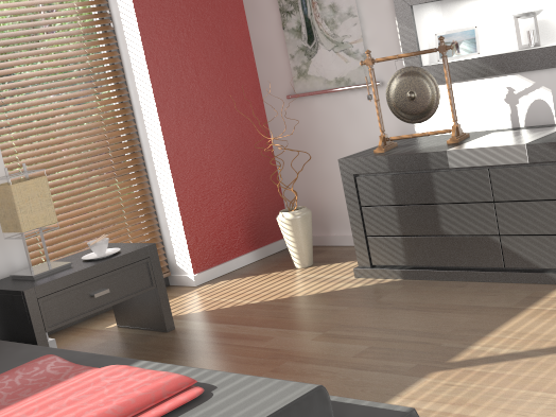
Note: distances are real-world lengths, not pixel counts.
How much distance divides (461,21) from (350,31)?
592 millimetres

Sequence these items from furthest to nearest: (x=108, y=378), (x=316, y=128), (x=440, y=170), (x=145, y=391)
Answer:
1. (x=316, y=128)
2. (x=440, y=170)
3. (x=108, y=378)
4. (x=145, y=391)

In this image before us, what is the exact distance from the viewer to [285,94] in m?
5.53

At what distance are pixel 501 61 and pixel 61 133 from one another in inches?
88.6

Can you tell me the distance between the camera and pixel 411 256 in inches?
175

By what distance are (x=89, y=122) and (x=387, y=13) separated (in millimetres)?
1687

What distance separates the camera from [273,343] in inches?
155

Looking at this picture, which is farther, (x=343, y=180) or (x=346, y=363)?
(x=343, y=180)

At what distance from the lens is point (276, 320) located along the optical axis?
14.0ft

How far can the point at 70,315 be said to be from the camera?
4.09m

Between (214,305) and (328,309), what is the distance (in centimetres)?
74

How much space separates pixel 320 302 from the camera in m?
4.40

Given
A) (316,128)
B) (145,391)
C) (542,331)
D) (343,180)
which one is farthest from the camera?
(316,128)

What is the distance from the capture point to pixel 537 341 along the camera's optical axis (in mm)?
3321

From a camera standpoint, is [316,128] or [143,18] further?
[316,128]

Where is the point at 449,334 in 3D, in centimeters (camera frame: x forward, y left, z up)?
(358, -66, -48)

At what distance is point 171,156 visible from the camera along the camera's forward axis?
517cm

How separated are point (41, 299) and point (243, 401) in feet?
5.79

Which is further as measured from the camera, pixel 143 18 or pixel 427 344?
pixel 143 18

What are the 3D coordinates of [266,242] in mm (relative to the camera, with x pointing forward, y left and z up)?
(5664, 65, -204)

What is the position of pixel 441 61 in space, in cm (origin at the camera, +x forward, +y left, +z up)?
(479, -84, 76)

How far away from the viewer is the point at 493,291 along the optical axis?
402 centimetres

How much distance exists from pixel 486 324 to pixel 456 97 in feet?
4.91
